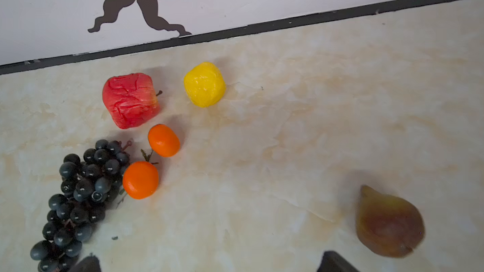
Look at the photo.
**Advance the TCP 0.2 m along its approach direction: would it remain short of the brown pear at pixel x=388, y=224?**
no

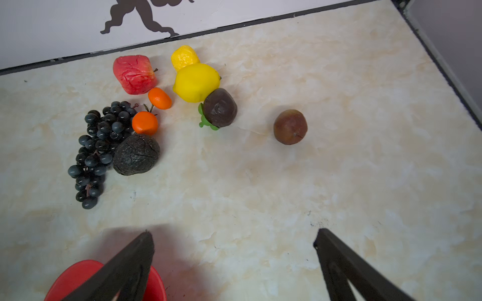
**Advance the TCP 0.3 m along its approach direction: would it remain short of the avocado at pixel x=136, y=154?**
no

